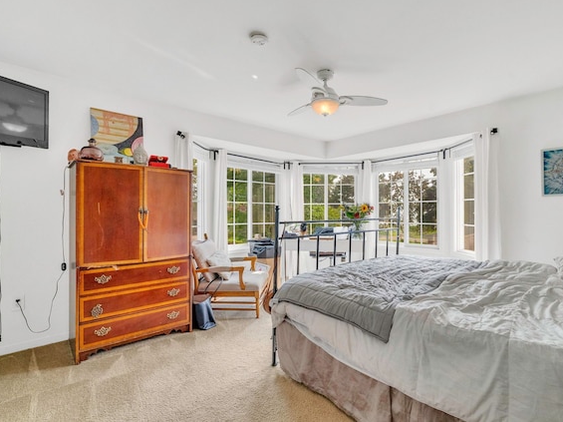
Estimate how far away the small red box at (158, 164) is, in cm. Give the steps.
Endpoints: (147, 164), (171, 165)
Actual span: about 22.3 cm
Apparent span = sqrt((171 - 147)^2 + (165 - 164)^2) = 24 px
Focal length: about 290 px
Distance from the camera = focal length * actual span / apparent span = 290 * 22.3 / 24 = 269.5 cm
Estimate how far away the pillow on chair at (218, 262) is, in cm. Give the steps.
Endpoints: (213, 253), (229, 277)
Actual span: about 33.1 cm
Apparent span = sqrt((229 - 213)^2 + (277 - 253)^2) = 29 px
Distance from the camera = focal length * actual span / apparent span = 290 * 33.1 / 29 = 331.0 cm
